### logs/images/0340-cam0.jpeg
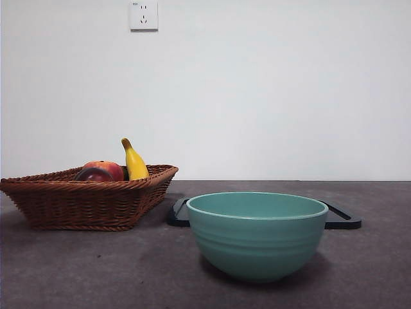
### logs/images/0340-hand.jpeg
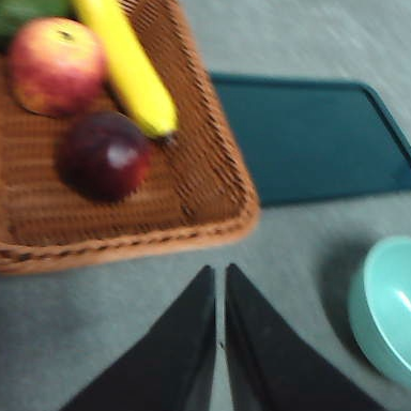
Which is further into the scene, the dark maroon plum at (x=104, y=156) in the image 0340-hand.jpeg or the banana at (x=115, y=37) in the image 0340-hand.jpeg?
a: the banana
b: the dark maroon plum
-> a
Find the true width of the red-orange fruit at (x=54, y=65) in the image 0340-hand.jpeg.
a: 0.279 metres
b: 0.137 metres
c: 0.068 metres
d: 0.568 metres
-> c
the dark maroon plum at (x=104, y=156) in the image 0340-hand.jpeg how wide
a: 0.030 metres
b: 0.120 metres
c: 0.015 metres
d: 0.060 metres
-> d
